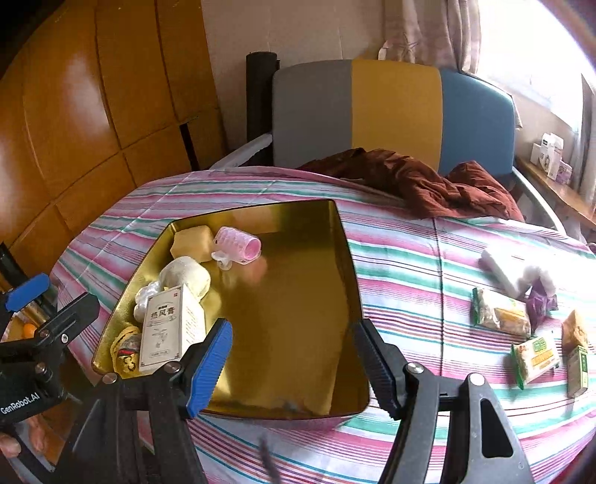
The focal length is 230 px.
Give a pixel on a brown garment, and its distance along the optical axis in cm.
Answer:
[428,182], 33.0 cm

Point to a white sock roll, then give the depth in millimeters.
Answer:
(186, 277), 249 millimeters

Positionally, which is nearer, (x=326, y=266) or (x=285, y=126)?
(x=326, y=266)

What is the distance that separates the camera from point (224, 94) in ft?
3.64

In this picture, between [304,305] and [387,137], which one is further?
[387,137]

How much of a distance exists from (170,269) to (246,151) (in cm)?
69.5

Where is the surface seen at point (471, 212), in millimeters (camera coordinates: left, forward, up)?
(-329, 320, 88)

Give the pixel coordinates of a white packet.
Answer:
(501, 270)

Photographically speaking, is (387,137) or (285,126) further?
(285,126)

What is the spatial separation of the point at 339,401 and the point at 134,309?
0.25 meters

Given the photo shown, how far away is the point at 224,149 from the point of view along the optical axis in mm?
1320

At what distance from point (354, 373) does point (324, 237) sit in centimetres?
19.9

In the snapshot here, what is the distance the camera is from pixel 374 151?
0.42 meters

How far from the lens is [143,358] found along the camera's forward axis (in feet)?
0.51

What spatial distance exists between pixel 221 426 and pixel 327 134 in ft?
3.22

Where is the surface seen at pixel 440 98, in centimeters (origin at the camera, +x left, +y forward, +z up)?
(-56.4, 57.1, 61.9)

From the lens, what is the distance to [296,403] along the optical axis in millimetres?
173

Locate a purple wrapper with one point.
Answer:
(540, 303)

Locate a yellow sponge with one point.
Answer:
[192,242]

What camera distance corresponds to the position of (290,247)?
325mm

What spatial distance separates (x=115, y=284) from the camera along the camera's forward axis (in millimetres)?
321

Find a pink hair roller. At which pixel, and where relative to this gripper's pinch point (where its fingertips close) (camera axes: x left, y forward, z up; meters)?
(238, 245), offset (0.072, 0.168, 0.055)

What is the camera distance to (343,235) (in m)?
0.25
